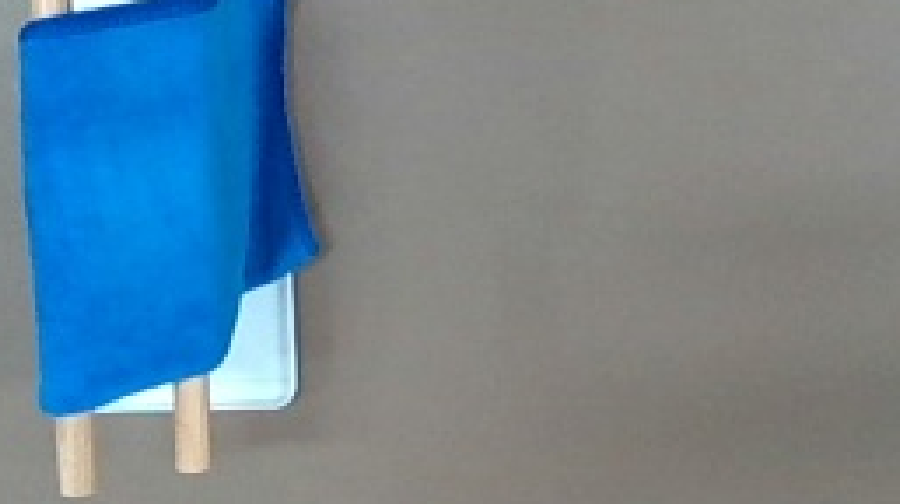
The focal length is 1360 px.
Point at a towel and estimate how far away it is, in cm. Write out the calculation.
Location: (166, 201)
Edges: (137, 1), (185, 375)
Apparent size = sqrt((185 - 137)^2 + (375 - 1)^2) = 377 px
Actual size ≈ 14.7 cm
Depth = focal length * actual size / apparent size = 1360 * 14.7 / 377 = 53.0 cm
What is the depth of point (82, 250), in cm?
51.2
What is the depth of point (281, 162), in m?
0.626
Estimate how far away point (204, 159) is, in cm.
53.7
